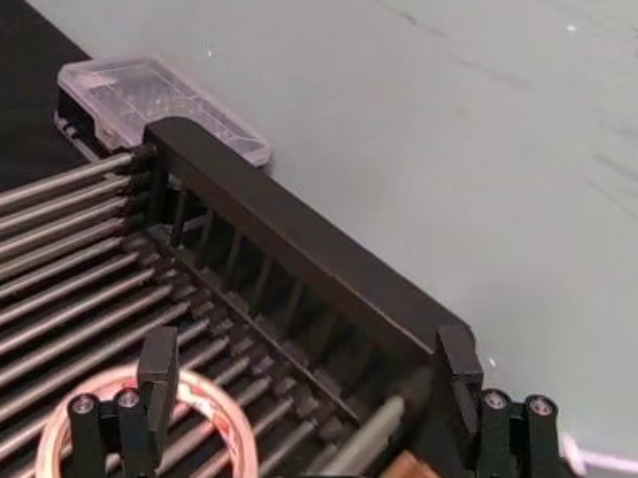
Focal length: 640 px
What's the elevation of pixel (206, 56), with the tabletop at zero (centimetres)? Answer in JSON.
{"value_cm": 7.3}
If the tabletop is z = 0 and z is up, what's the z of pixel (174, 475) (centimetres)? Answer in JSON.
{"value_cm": 0.0}
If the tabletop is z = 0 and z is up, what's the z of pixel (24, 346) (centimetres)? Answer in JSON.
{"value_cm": 0.0}
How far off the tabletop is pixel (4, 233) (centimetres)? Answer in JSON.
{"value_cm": 5.3}
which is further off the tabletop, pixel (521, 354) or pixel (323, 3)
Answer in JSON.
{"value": "pixel (323, 3)"}
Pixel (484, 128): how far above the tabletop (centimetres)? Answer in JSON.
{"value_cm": 13.7}
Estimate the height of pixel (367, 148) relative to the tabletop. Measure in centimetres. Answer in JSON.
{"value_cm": 8.4}
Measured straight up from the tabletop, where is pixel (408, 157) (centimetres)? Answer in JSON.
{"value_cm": 9.5}
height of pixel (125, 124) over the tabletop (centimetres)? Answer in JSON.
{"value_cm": 4.6}
